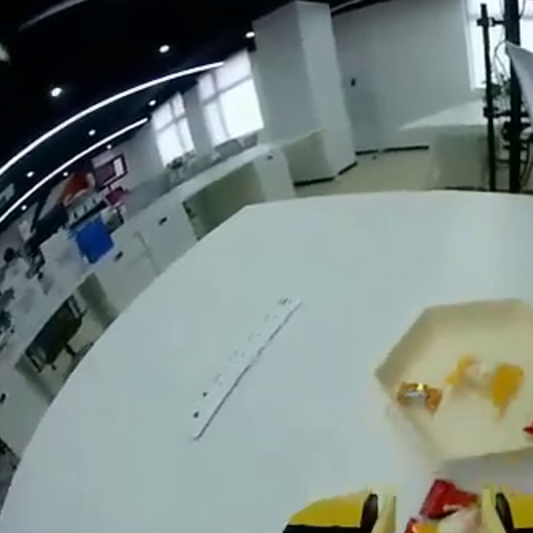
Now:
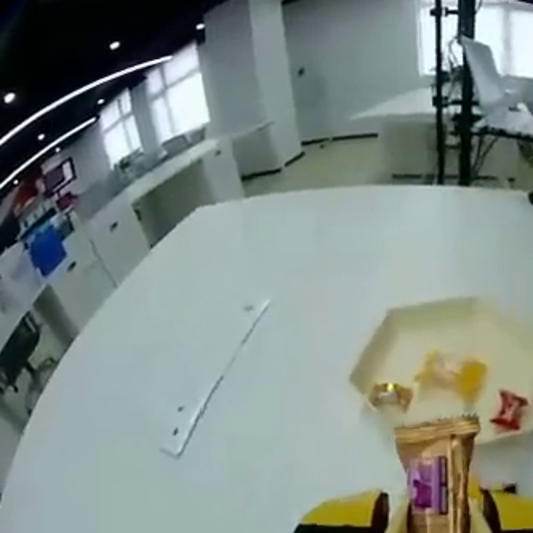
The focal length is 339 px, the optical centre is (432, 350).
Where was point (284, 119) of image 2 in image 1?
[336, 127]
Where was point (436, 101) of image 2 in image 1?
[486, 112]
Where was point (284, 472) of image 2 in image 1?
[298, 466]
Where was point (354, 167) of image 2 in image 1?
[406, 178]
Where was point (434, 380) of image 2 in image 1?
[467, 383]
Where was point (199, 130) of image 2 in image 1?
[252, 135]
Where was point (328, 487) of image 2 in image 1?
[342, 486]
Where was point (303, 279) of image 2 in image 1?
[342, 276]
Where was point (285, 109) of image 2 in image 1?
[338, 118]
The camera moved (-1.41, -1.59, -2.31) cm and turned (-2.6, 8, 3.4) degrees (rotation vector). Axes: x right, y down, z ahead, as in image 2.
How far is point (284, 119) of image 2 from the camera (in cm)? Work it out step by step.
Match in image 1: (336, 127)
Lens distortion: too large to triangulate
Estimated depth ≈ 320.7 cm
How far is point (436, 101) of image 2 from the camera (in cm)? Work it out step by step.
Match in image 1: (486, 112)
Lens distortion: too large to triangulate
Estimated depth ≈ 137.5 cm
